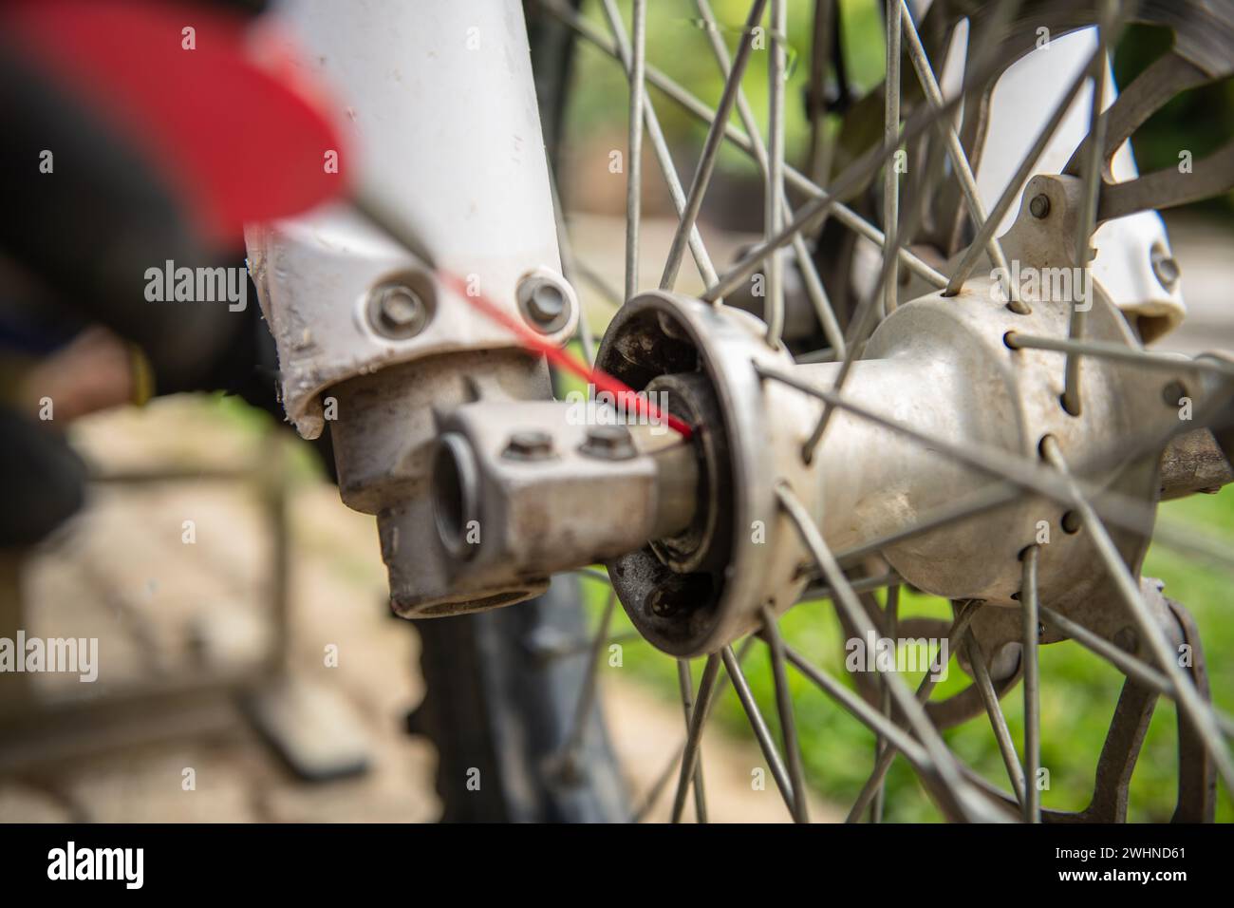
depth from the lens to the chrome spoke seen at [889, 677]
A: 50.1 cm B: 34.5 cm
A
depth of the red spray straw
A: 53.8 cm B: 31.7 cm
A
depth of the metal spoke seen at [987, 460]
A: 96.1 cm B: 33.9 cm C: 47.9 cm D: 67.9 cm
C
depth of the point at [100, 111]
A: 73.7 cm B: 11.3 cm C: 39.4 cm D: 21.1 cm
C
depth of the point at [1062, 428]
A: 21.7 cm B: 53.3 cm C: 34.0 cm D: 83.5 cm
B
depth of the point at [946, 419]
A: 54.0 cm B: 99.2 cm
A
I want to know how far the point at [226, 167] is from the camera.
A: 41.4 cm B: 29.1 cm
A
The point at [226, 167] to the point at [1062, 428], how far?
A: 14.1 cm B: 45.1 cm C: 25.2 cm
C
